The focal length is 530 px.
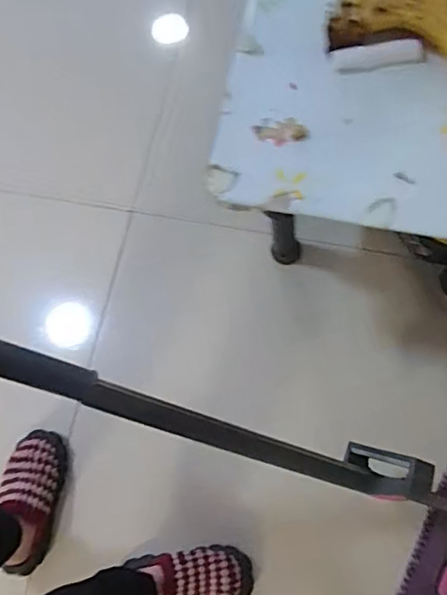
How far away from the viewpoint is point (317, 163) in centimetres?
68.7

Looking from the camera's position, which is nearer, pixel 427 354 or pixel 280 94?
pixel 280 94

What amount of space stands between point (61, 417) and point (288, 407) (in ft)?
1.55

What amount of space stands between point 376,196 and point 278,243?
47.2cm

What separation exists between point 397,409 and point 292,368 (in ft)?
0.79

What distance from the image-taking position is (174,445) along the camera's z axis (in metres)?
1.09

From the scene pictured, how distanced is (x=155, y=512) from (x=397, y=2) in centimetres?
95.2

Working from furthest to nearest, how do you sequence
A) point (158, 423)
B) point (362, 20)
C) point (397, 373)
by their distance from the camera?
point (397, 373) > point (362, 20) > point (158, 423)

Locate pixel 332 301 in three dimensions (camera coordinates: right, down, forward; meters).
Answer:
(0.240, 0.009, 1.139)

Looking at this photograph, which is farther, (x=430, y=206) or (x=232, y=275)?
(x=232, y=275)

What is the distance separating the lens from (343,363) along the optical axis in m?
1.15

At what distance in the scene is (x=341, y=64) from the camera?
714 millimetres

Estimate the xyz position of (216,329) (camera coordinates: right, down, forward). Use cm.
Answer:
(-1.1, 7.2, 120.0)

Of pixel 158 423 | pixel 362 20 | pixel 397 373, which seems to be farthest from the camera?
pixel 397 373

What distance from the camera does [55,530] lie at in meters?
1.02

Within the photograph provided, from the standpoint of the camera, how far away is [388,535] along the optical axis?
976 millimetres

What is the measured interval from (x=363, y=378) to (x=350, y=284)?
20.5cm

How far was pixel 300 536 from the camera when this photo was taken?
1.01m

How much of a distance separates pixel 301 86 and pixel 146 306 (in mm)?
638

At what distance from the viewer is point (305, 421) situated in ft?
3.76

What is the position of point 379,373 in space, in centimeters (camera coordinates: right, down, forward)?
(33.9, 16.3, 111.8)

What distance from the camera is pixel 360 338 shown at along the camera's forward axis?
1137mm

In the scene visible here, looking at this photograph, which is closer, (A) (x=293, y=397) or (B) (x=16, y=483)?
(B) (x=16, y=483)
